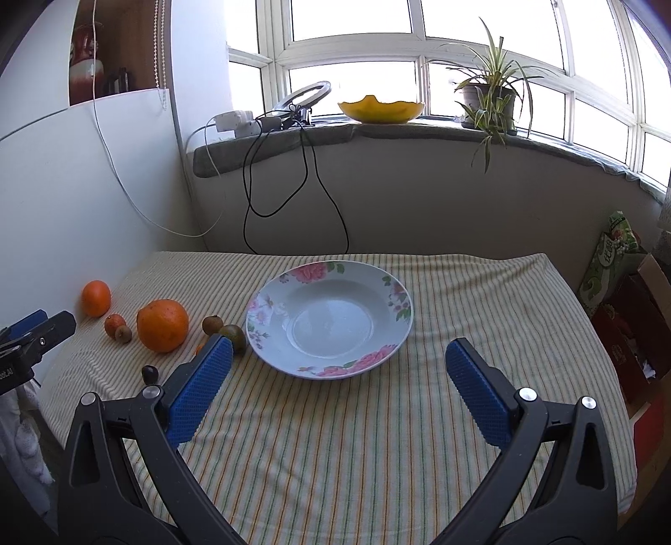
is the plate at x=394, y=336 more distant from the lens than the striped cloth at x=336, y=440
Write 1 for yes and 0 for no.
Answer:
1
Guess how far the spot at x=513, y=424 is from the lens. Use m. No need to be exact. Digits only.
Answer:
0.05
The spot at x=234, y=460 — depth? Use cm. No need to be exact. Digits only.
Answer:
16
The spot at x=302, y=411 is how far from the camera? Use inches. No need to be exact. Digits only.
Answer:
8
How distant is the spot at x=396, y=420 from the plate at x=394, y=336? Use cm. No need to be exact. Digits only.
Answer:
8
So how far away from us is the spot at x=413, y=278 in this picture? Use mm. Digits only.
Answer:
349
